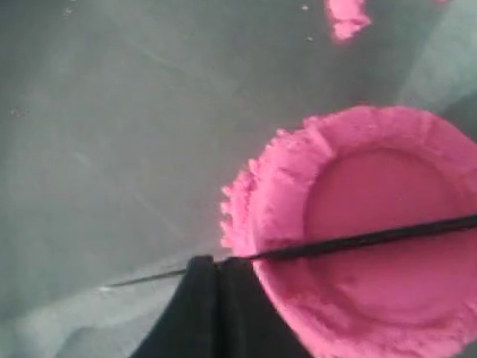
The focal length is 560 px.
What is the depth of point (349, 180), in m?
0.15
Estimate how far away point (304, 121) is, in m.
0.18
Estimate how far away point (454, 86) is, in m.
0.18
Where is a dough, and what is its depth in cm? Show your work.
Location: (384, 290)
Opposite edges: (298, 128), (469, 342)
Span in pixels = √((469 − 298)² + (342 − 128)²) = 274 px
True span ≈ 6.8 cm
Distance = focal length × true span / span in pixels = 560 × 6.8 / 274 = 13.9 cm
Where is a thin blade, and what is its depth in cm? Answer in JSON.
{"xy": [395, 232], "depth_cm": 14.6}
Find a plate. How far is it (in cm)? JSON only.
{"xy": [78, 130], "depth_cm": 17.5}
